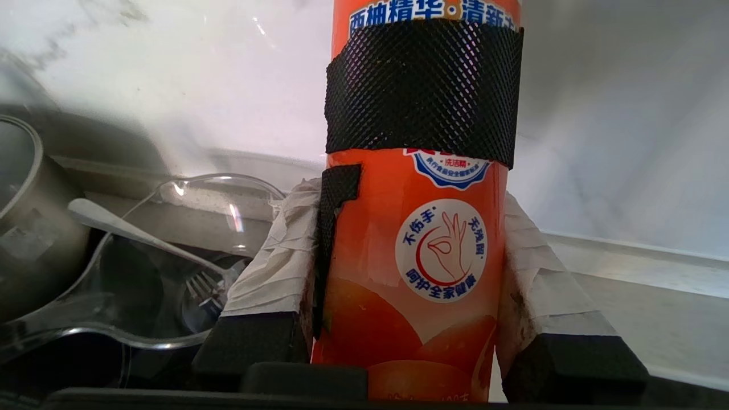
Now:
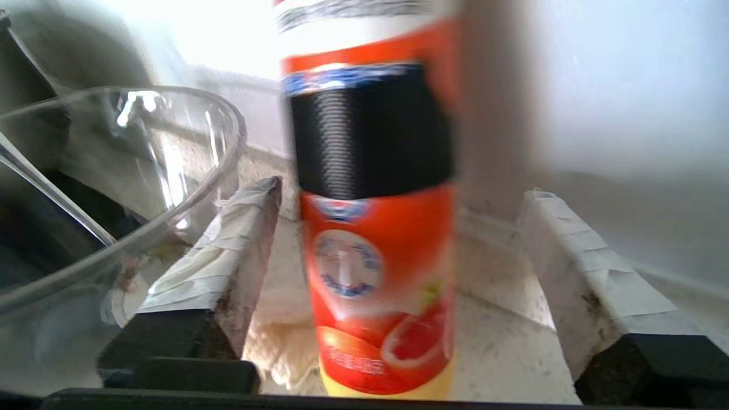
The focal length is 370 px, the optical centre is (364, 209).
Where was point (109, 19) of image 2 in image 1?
[121, 118]
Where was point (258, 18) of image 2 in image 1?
[265, 128]
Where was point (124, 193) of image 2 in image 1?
[171, 235]
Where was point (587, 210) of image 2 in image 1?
hidden
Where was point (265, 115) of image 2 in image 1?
[267, 172]
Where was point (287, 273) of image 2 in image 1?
hidden
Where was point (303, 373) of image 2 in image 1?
hidden
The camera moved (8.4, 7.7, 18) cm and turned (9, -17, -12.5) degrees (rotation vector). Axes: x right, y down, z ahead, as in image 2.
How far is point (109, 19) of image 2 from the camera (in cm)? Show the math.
In image 1: (121, 118)
Lens distortion: small
Without the rotation = (121, 118) rotated by (-9, 17, 12.5) degrees = (275, 153)
Parallax in x = 275 - 109 = 166 px
Pixels from centre = 275 - 364 = -89 px
Depth = (focal length * move right - pixels from centre * move ahead) / parallax = (370 * 8.4 - (-89) * 18) / 166 = (3108 - (-1602)) / 166 = 4710 / 166 = 28.4 cm
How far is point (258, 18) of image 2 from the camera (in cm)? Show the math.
In image 1: (265, 128)
Lens distortion: small
Without the rotation = (265, 128) rotated by (-9, 17, 12.5) degrees = (390, 182)
Parallax in y = 182 - 18 = 164 px
Pixels from centre = 182 - 209 = -27 px
Depth = (focal length * move down - pixels from centre * move ahead) / parallax = (370 * 7.7 - (-27) * 18) / 164 = (2849 - (-486)) / 164 = 3335 / 164 = 20.3 cm
